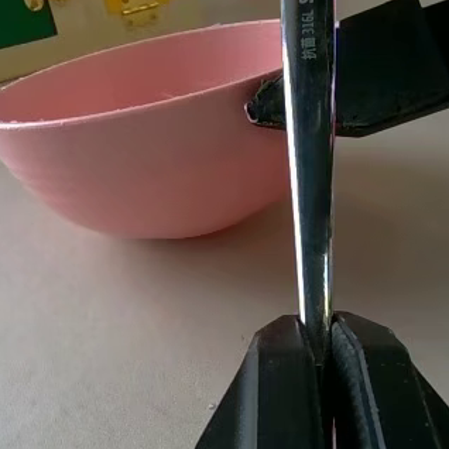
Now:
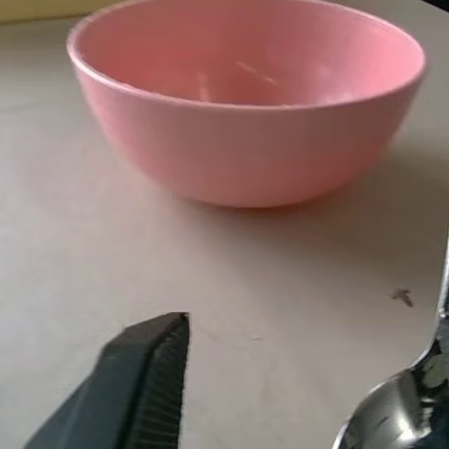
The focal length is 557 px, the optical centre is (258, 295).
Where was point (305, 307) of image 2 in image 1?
hidden
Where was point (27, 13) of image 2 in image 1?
out of view
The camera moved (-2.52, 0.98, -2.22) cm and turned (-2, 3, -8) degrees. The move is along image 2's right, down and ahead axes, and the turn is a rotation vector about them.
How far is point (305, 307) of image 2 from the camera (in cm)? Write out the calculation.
Match in image 1: hidden, so can't triangulate
Estimated depth ≈ 19.4 cm
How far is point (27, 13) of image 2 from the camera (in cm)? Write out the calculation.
Match in image 1: out of view, so can't triangulate
Estimated depth ≈ 37.7 cm
